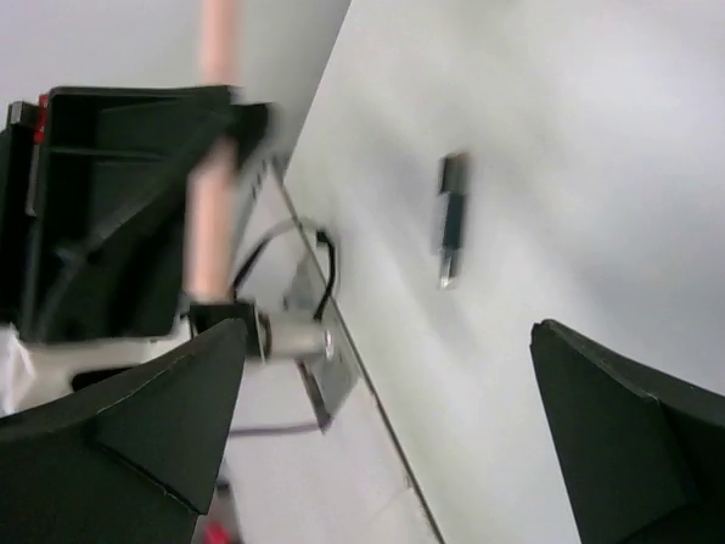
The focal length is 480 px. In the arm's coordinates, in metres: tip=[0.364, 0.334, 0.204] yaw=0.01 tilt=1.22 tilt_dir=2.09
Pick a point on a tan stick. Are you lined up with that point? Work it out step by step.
Tan stick: pixel (209, 194)
Going straight down, the gripper lands at: (684, 316)
Error right in the image ≈ -0.055 m
Error up in the image ≈ 0.048 m
Image right, in the arm's axes = (cos(yaw), sin(yaw)) = (cos(0.01), sin(0.01)) = (1.000, 0.010)
Image up, in the arm's axes = (-sin(yaw), cos(yaw)) = (-0.010, 1.000)
Move = error right × image right + error up × image up = -0.055 × (1.000, 0.010) + 0.048 × (-0.010, 1.000) = (-0.055, 0.047) m
Target = tip + move = (0.364, 0.334) + (-0.055, 0.047) = (0.309, 0.381) m
Length of the move = √((-0.055)² + 0.047²) = 0.072 m
Lined up (within 0.02 m)? 0.072 ≥ 0.02, so no
